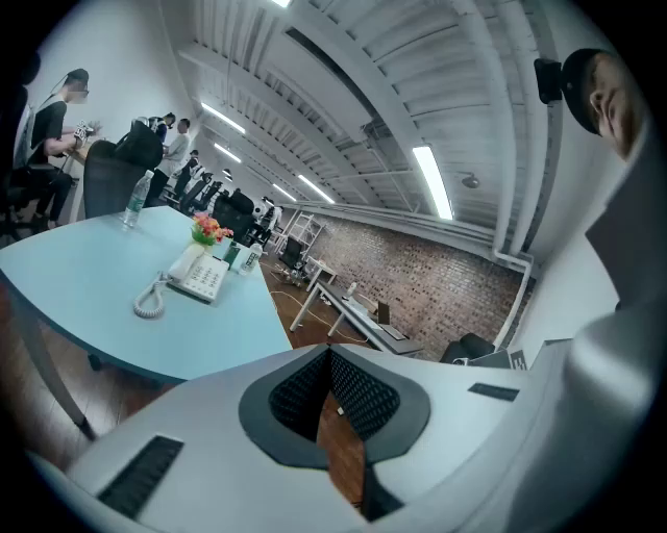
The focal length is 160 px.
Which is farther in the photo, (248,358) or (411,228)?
(411,228)

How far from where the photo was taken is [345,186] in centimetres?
390.9

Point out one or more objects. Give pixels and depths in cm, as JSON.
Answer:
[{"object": "telephone", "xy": [198, 276], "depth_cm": 39.7}]

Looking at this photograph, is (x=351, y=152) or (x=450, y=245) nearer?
(x=450, y=245)

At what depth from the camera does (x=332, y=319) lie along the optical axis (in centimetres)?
294.5

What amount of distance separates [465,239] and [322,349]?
9.748ft

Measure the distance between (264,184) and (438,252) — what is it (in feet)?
17.889

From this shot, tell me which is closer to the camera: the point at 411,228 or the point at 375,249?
the point at 411,228

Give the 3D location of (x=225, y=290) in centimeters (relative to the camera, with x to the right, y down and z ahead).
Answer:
(-38.9, 9.9, 50.4)

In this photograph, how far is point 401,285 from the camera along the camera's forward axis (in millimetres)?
2857

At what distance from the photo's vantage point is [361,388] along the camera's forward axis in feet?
0.223

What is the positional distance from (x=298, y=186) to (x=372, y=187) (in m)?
2.831

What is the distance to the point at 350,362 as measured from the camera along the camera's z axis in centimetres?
7.7

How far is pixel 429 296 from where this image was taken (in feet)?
8.026

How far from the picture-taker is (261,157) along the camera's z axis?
4057 millimetres

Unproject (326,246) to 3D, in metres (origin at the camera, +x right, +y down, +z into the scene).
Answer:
(-0.189, -0.548, 4.828)

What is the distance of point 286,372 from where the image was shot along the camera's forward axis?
2.66 inches

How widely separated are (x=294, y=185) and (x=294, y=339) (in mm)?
4877
